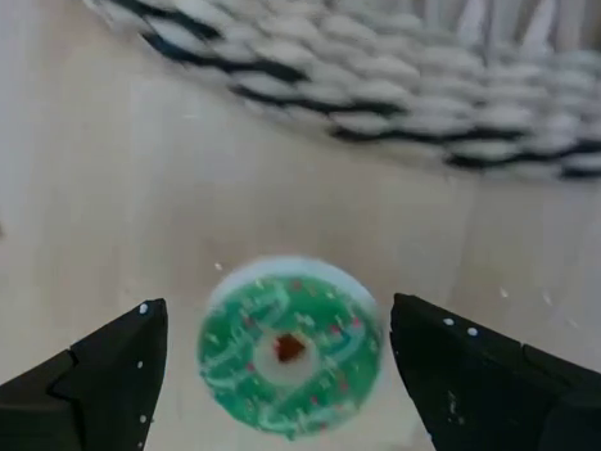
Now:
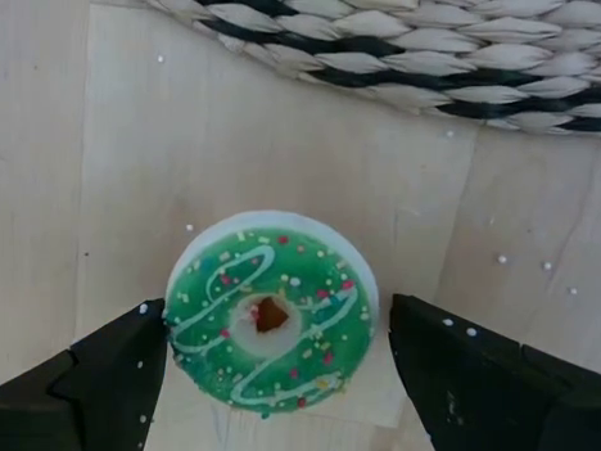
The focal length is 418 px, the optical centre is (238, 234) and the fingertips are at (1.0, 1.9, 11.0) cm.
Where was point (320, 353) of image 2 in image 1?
[336, 382]
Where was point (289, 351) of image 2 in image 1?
[309, 381]
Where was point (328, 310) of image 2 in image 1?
[340, 343]
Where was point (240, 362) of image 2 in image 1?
[265, 391]
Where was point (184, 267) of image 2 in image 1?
[211, 310]
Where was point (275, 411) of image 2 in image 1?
[299, 435]
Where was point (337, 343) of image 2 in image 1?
[350, 373]
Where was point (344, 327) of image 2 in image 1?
[356, 358]
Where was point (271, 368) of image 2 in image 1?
[293, 396]
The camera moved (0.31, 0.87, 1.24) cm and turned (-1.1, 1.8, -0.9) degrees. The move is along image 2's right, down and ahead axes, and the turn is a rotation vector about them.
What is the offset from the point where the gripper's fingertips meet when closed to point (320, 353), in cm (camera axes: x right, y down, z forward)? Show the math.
Same point in image 1: (336, 382)
Lens distortion: small
Without the rotation = (336, 382) rotated by (1.1, -1.8, 0.9) degrees = (319, 373)
Disparity in y = 373 - 353 = 20 px
Pixels from centre = 373 - 234 = 139 px
Depth = (focal length * move down - pixels from centre * move ahead) / disparity = (418 * 0.87 - 139 * 1.24) / 20 = (363.66 - 172.36) / 20 = 191.3 / 20 = 9.6 cm
Right of the camera = (x - centre x) * depth / focal length = (320 - 238) * 9.6 / 418 = 1.9 cm
Down from the camera = (y - centre y) * depth / focal length = (353 - 234) * 9.6 / 418 = 2.7 cm
From the fingertips = (right, down, depth) - fingertips = (1.9, 2.7, 9.6) - (1.0, 1.9, 11.0) = (0.9, 0.8, -1.4) cm
Would closing now pinch that exact spot? yes
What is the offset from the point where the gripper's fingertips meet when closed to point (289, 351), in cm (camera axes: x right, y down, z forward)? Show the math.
Same point in image 1: (309, 381)
Lens distortion: small
Without the rotation = (309, 381) rotated by (1.1, -1.8, 0.9) degrees = (293, 372)
Disparity in y = 372 - 351 = 21 px
Pixels from centre = 372 - 234 = 138 px
Depth = (focal length * move down - pixels from centre * move ahead) / disparity = (418 * 0.87 - 138 * 1.24) / 21 = (363.66 - 171.12) / 21 = 192.54 / 21 = 9.2 cm
Right of the camera = (x - centre x) * depth / focal length = (289 - 238) * 9.2 / 418 = 1.1 cm
Down from the camera = (y - centre y) * depth / focal length = (351 - 234) * 9.2 / 418 = 2.6 cm
From the fingertips = (right, down, depth) - fingertips = (1.1, 2.6, 9.2) - (1.0, 1.9, 11.0) = (0.1, 0.7, -1.8) cm
Would closing now pinch that exact spot? yes
